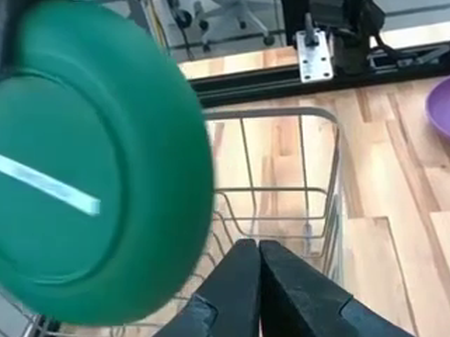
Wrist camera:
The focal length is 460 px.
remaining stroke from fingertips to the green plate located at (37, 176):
18.0 centimetres
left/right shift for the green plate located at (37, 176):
left by 12.8 centimetres
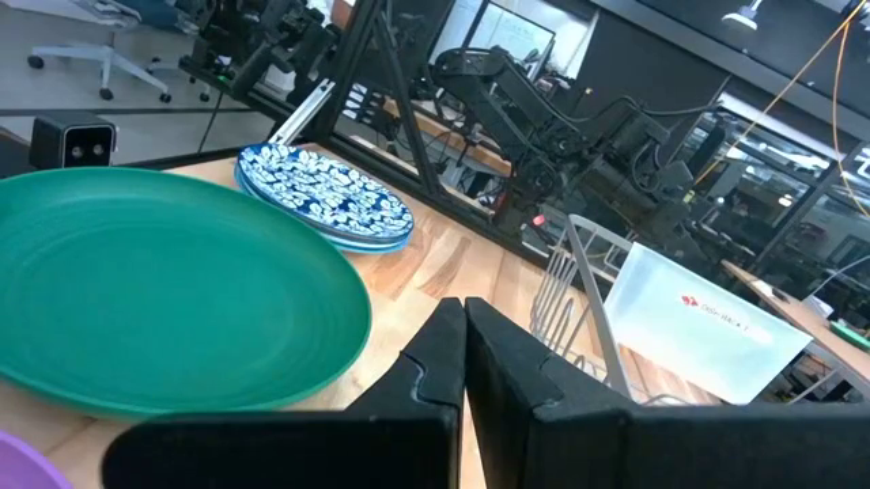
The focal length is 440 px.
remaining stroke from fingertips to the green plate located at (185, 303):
16.9 centimetres
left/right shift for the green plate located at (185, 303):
left by 18.0 centimetres
